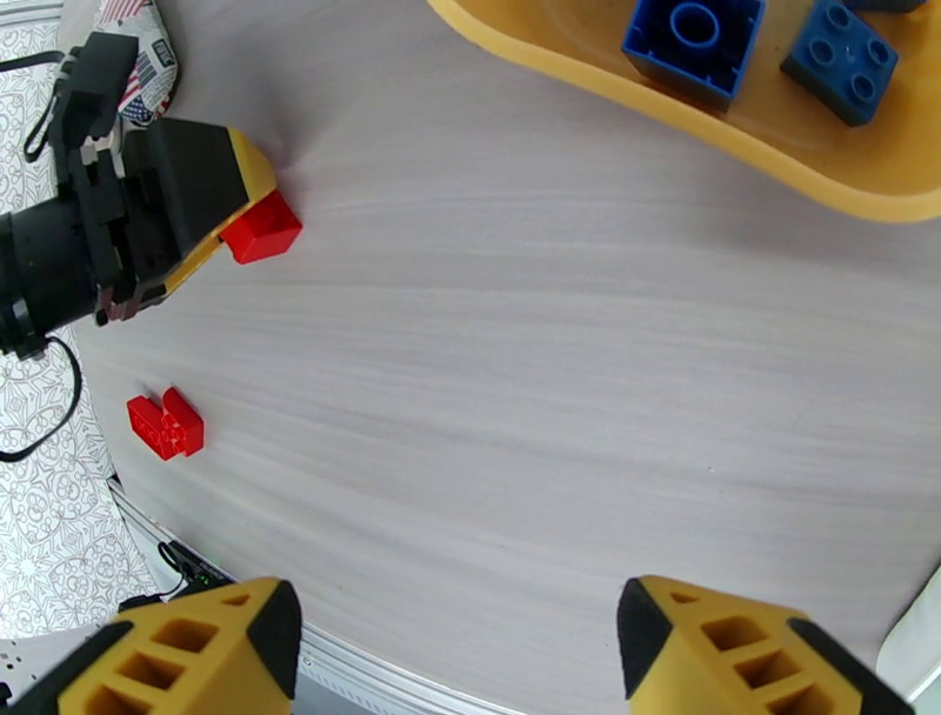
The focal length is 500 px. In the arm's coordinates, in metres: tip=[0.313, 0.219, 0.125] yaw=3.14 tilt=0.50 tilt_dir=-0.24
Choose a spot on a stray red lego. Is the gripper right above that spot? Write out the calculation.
Stray red lego: at (262, 234)
Going straight down, the gripper lands at: (613, 396)
Gap right in the image ≈ -0.148 m
Gap up in the image ≈ 0.060 m
Image right, in the arm's axes = (cos(yaw), sin(yaw)) = (cos(3.14), sin(3.14)) = (-1.000, 0.002)
Image up, in the arm's axes = (-sin(yaw), cos(yaw)) = (-0.002, -1.000)
Move = gap right * image right + gap up * image up = -0.148 * (-1.000, 0.002) + 0.060 * (-0.002, -1.000) = (0.148, -0.060) m
Goal = tip + move = (0.313, 0.219) + (0.148, -0.060) = (0.461, 0.159) m
Distance to move = sqrt(0.148^2 + (-0.060)^2) = 0.160 m
Lined up (within 0.02 m)? 0.160 >= 0.02, so no
